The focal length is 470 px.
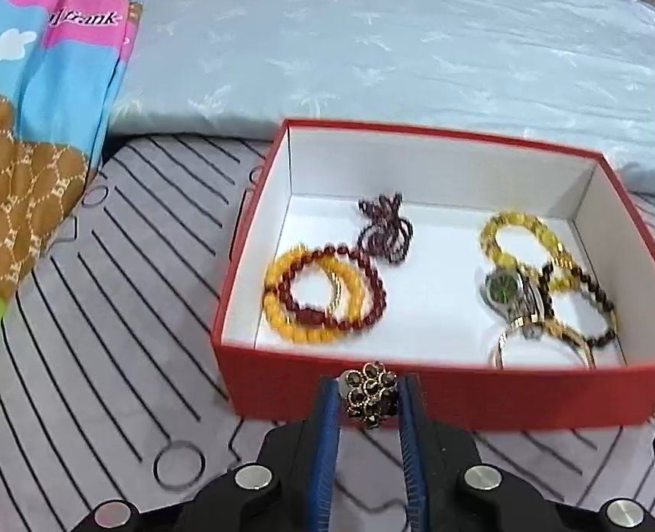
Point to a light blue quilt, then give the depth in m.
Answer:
(443,30), 0.523 m

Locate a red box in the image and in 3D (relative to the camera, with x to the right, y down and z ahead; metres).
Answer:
[459, 399], at (0.056, 0.057, 0.188)

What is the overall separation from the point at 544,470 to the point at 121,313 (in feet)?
0.82

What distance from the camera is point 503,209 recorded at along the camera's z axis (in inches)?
12.92

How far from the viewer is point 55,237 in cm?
31.3

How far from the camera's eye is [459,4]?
2.076 feet

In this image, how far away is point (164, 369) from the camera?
23.9cm

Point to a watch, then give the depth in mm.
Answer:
[507, 294], 261 mm

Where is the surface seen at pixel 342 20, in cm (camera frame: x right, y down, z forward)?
(1.4, -30.6, 52.6)

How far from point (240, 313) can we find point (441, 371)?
0.10 meters

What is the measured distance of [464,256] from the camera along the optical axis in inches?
11.79

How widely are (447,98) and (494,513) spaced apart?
381 mm

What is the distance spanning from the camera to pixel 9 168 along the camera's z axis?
330 mm

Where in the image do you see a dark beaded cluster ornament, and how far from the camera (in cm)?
(366, 383), 13.1 cm

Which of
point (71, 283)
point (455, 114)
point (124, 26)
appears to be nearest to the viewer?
point (71, 283)

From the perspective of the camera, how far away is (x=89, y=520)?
6.6cm

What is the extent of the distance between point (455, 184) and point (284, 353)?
0.20 metres

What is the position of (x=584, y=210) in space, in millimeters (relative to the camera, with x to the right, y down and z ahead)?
(191, -42, 312)

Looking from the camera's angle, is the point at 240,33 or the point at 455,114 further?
the point at 240,33

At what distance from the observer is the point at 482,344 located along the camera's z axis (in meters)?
0.25

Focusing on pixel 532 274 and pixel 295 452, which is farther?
pixel 532 274
